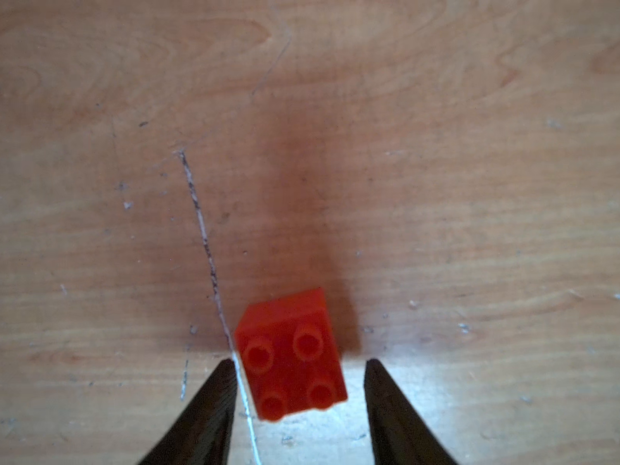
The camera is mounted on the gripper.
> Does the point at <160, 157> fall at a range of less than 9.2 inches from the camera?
yes
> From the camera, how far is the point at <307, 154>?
around 3.9 inches
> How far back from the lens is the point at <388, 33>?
around 3.7 inches
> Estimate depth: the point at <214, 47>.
around 3.7 inches
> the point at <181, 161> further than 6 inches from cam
no
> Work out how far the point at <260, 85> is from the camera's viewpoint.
around 3.7 inches
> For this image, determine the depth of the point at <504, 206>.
around 4.0 inches
